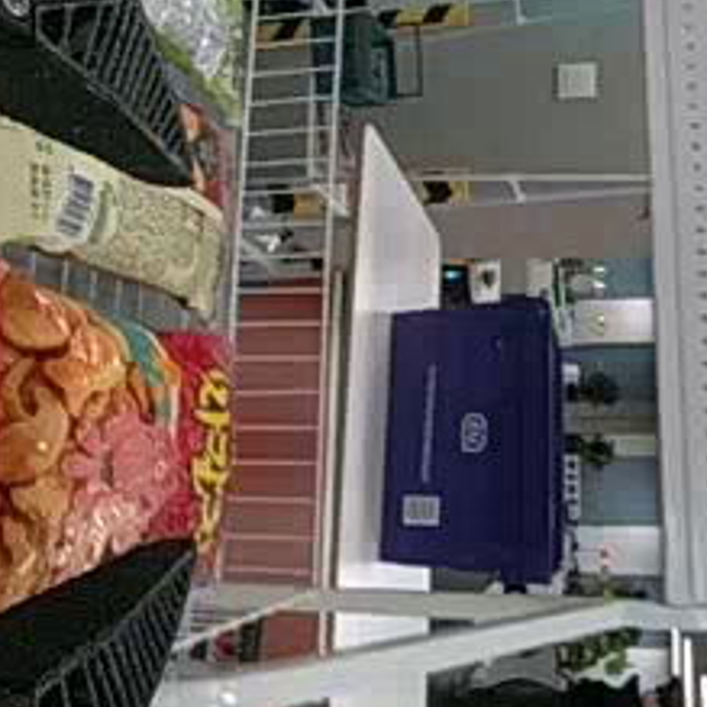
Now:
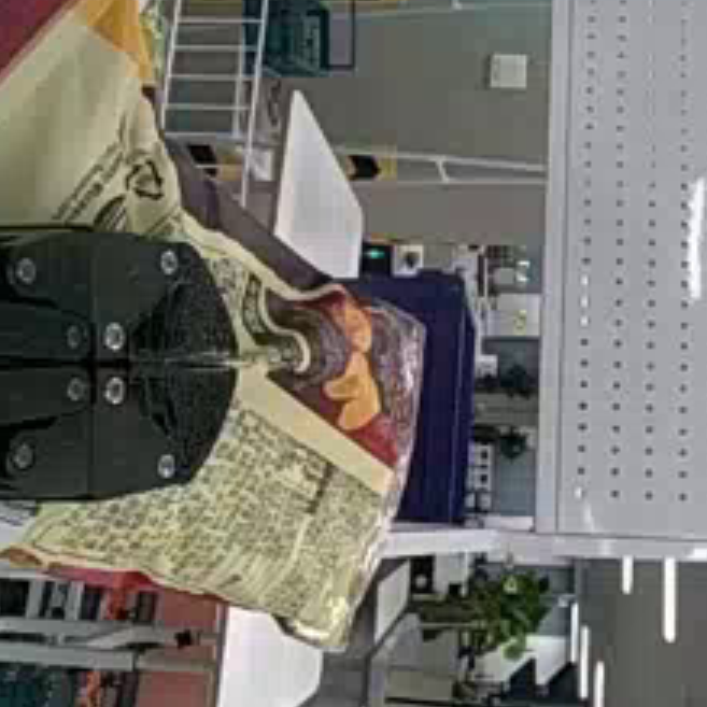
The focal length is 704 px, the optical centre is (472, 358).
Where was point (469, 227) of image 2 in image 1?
[548, 243]
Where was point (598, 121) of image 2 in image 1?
[704, 119]
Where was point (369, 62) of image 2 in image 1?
[436, 87]
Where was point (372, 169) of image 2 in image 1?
[446, 193]
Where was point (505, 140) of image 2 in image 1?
[579, 151]
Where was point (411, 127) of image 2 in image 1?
[483, 146]
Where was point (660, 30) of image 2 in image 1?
out of view
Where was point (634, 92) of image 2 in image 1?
out of view
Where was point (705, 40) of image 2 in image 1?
out of view
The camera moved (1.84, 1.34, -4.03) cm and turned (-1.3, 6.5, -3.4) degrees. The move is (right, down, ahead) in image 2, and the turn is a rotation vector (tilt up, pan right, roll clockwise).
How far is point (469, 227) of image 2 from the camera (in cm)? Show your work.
Match in image 1: (548, 243)
Lens distortion: small
Without the rotation = (548, 243) rotated by (1.3, -6.5, 3.4) degrees = (475, 230)
Disparity in x = 475 - 469 = 6 px, too small to triangulate
Depth ≈ 286.9 cm
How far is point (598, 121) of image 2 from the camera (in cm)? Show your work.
Match in image 1: (704, 119)
Lens distortion: small
Without the rotation = (704, 119) rotated by (1.3, -6.5, 3.4) degrees = (633, 120)
Disparity in x = 633 - 598 = 35 px
Pixels from centre = 633 - 472 = 161 px
Depth = (focal length × move right - pixels from centre × move ahead) / disparity = (704 × 1.84 - 161 × (-4.03)) / 35 = (1295.36 - (-648.83)) / 35 = 1944.19 / 35 = 55.5 cm
